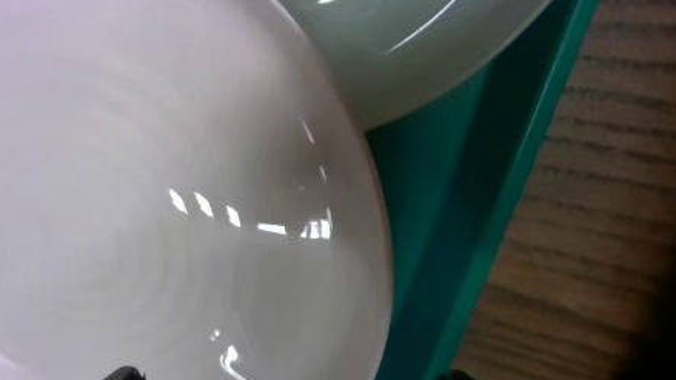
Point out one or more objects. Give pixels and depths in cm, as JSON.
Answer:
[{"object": "teal tray", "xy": [501, 231], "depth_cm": 13.5}, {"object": "pale plate", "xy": [77, 202], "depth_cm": 15.2}, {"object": "grey dish", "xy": [416, 0], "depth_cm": 13.9}]

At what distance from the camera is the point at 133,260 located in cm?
15.5

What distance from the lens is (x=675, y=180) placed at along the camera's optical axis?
0.473 feet

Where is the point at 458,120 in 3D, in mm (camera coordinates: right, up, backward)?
(33, 19, -145)

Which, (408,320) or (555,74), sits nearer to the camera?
(555,74)

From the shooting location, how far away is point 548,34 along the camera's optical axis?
13.0 centimetres

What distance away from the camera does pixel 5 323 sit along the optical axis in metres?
0.160

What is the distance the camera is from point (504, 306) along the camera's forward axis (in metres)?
0.152

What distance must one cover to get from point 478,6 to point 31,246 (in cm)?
15.4

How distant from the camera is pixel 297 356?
148mm

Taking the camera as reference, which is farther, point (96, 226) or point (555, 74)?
point (96, 226)

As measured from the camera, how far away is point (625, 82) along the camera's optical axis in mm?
142

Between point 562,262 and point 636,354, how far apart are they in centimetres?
3.4

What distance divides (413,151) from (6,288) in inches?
5.60

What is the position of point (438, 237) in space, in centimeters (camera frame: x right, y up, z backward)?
(2.8, -1.4, -14.7)

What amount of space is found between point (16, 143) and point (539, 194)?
15.9 centimetres

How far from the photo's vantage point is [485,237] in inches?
5.33
